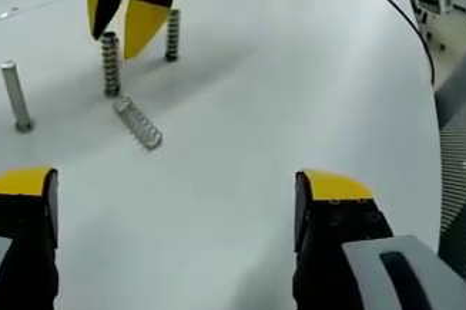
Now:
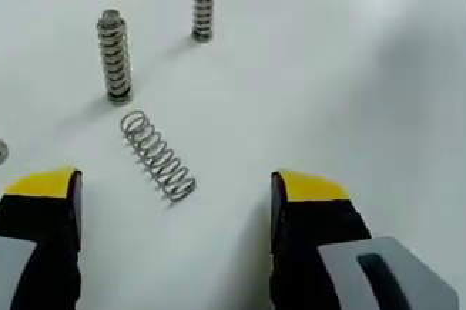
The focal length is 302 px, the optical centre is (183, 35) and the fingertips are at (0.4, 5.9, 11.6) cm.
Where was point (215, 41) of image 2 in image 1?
[184, 61]
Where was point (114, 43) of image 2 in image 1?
[112, 53]
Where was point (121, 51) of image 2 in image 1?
[116, 60]
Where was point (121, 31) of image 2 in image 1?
[116, 46]
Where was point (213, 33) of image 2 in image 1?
[179, 55]
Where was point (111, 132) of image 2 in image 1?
[107, 113]
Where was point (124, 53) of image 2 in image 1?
[117, 61]
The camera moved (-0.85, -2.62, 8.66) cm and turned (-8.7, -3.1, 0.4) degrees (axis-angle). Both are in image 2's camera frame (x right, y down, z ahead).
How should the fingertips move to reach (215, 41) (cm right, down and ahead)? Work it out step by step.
Same point in image 1: (184, 61)
Lens distortion: small
Without the rotation = (184, 61) rotated by (8.7, 3.1, -0.4) degrees = (200, 15)
Parallax in y = 15 - 41 = -26 px
Pixels from centre = 15 - 35 = -20 px
Depth = (focal length * move down - pixels from centre * move ahead) / parallax = (302 * (-2.62) - (-20) * 8.66) / (-26) = (-791.24 - (-173.2)) / (-26) = -618.04 / (-26) = 23.8 cm
Right of the camera = (x - centre x) * depth / focal length = (215 - 183) * 23.8 / 302 = 2.5 cm
Down from the camera = (y - centre y) * depth / focal length = (41 - 35) * 23.8 / 302 = 0.5 cm
Offset = (right, down, depth) - fingertips = (2.5, 0.5, 23.8) - (0.4, 5.9, 11.6) = (2.1, -5.4, 12.2) cm
Between the fingers? no
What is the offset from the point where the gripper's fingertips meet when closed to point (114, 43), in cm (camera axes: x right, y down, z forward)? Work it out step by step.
Same point in image 1: (112, 53)
Lens distortion: small
Without the rotation = (112, 53) rotated by (8.7, 3.1, -0.4) degrees = (129, 8)
Parallax in y = 8 - 43 = -35 px
Pixels from centre = 8 - 35 = -27 px
Depth = (focal length * move down - pixels from centre * move ahead) / parallax = (302 * (-2.62) - (-27) * 8.66) / (-35) = (-791.24 - (-233.82)) / (-35) = -557.42 / (-35) = 15.9 cm
Right of the camera = (x - centre x) * depth / focal length = (114 - 183) * 15.9 / 302 = -3.6 cm
Down from the camera = (y - centre y) * depth / focal length = (43 - 35) * 15.9 / 302 = 0.4 cm
Offset = (right, down, depth) - fingertips = (-3.6, 0.4, 15.9) - (0.4, 5.9, 11.6) = (-4.0, -5.5, 4.3) cm
Between the fingers? no
